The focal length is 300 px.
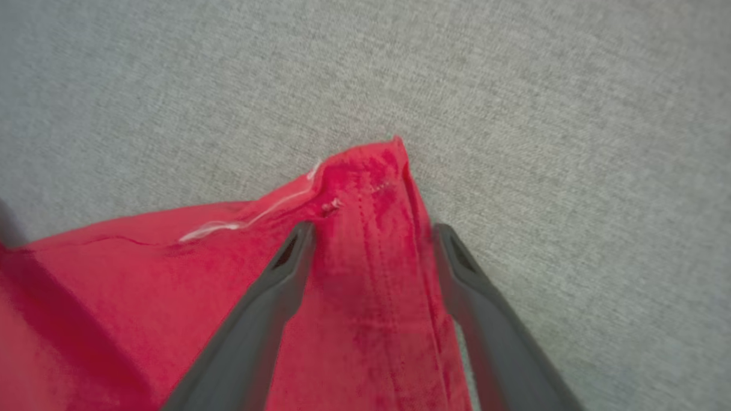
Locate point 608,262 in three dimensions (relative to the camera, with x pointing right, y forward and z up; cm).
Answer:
(8.3, 10.1, -2.0)

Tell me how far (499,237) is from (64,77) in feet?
0.680

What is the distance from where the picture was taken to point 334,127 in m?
0.113

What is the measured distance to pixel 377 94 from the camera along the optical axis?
0.111 metres

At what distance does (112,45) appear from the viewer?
0.419 ft

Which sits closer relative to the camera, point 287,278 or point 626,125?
point 287,278

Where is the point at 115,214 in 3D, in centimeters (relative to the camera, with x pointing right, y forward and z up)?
(-11.2, 12.8, -0.4)

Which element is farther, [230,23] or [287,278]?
[230,23]

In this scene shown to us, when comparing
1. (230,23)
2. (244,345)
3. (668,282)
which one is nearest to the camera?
(244,345)

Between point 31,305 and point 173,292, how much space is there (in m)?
0.074

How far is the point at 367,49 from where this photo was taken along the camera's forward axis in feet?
0.366

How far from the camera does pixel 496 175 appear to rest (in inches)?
4.15

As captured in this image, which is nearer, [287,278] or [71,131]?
[287,278]

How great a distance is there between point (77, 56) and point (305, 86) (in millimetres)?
117

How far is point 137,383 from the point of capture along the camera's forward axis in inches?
4.87

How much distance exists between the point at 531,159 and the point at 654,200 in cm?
4.4

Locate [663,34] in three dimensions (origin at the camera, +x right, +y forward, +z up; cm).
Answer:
(10.7, 10.0, 6.1)

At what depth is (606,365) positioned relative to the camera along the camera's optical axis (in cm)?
10.1

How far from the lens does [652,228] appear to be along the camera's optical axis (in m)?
0.099

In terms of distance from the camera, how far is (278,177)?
0.116m

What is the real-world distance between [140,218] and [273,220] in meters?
0.062

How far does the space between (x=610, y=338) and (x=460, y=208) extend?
0.068 meters

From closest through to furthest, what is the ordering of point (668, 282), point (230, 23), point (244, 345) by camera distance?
point (244, 345) < point (668, 282) < point (230, 23)
